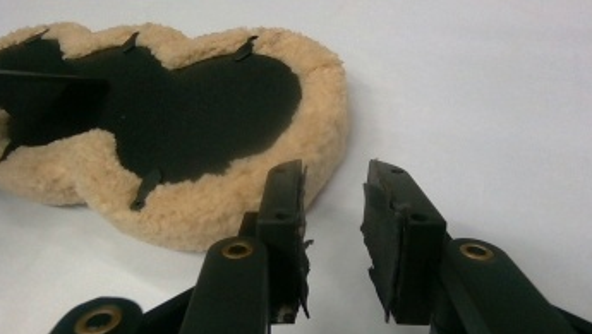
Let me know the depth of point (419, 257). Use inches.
3.0 inches
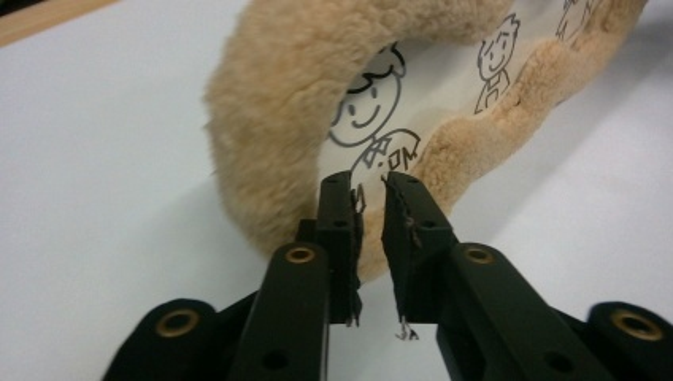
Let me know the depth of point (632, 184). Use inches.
7.5 inches
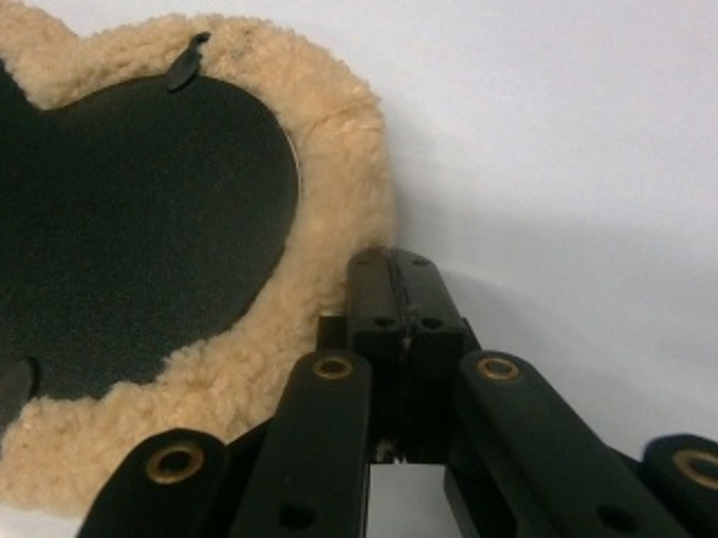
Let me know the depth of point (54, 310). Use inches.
4.1 inches
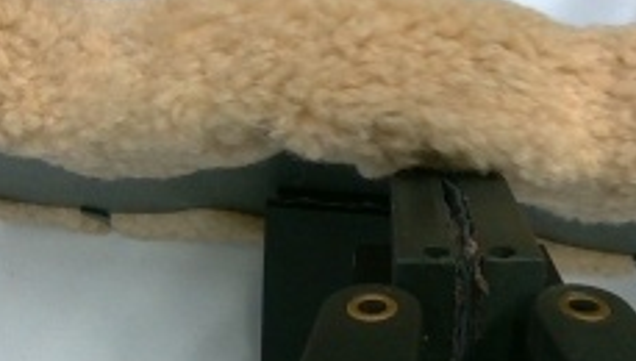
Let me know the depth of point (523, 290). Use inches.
3.0 inches
